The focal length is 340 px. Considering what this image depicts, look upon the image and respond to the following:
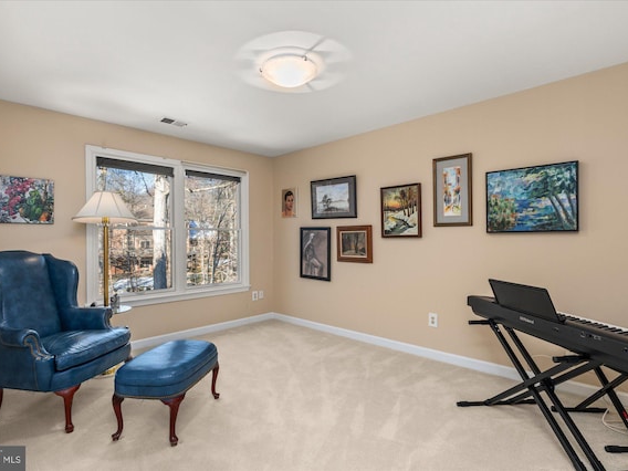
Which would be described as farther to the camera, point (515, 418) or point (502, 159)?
point (502, 159)

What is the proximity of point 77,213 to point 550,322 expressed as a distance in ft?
12.6

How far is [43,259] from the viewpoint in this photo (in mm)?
2702

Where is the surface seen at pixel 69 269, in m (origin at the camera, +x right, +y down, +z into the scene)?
(-2.03, 0.28, 2.71)

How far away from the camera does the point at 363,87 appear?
2.79 meters

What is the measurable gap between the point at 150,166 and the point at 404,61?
2.94m

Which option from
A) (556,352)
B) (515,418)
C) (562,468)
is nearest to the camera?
(562,468)

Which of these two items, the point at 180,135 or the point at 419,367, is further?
the point at 180,135

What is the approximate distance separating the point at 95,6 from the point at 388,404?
3.08 meters

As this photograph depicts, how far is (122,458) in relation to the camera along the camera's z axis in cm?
183

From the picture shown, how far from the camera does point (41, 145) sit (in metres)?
3.06

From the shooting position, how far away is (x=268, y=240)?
16.7 feet

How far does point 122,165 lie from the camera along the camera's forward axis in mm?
3623

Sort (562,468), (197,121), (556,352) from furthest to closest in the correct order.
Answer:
1. (197,121)
2. (556,352)
3. (562,468)

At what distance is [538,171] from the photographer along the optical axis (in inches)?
109

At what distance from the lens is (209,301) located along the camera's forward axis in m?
4.34

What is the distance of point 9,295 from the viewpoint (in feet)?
7.58

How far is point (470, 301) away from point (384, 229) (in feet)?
4.68

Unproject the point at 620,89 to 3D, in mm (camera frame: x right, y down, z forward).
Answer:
(2193, -1049, 2487)

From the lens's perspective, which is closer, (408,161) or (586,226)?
(586,226)

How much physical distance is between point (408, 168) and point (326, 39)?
1.83 m

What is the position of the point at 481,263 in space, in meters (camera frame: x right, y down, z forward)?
(1.52, 0.26, 3.12)

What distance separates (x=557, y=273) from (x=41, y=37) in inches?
157
